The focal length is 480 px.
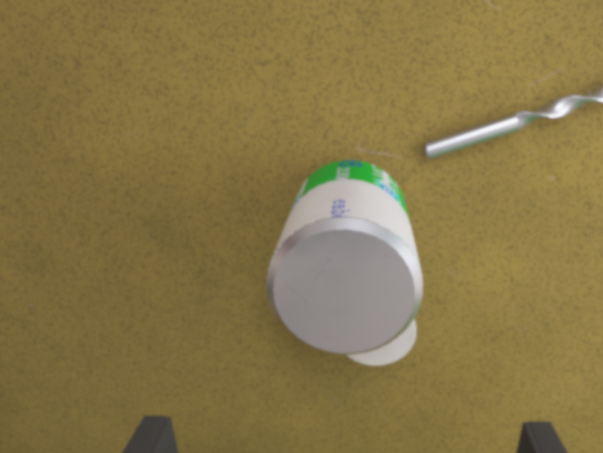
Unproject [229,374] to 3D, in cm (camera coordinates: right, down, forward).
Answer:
(-5.7, 11.9, 38.7)

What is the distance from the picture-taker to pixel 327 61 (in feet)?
0.954

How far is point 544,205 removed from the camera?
306mm

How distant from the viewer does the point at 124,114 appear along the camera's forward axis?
1.044 ft

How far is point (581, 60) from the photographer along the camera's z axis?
0.272 m

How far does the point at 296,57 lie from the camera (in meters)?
0.292

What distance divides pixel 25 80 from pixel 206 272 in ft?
0.531

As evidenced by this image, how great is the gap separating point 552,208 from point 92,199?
1.008ft

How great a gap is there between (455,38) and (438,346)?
0.700 ft

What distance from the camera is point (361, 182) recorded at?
0.263 m

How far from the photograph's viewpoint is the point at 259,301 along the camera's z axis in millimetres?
358

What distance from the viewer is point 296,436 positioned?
404mm

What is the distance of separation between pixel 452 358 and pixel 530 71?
0.680 feet

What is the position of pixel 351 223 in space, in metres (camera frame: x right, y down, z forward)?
(0.022, -0.001, 0.211)
